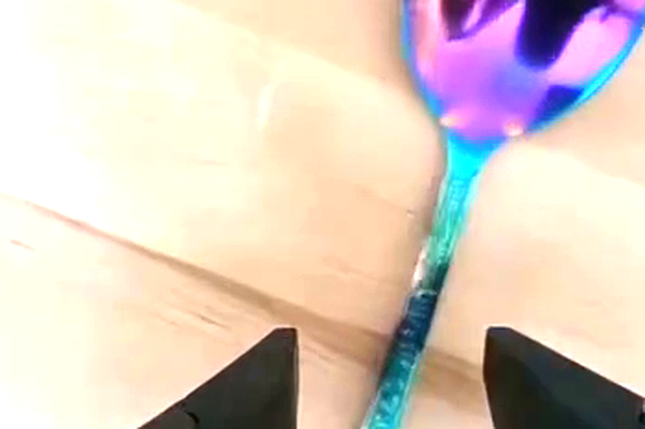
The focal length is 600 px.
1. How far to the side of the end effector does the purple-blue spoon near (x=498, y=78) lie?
right 16 mm
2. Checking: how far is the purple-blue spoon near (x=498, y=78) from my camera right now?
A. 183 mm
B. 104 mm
B.
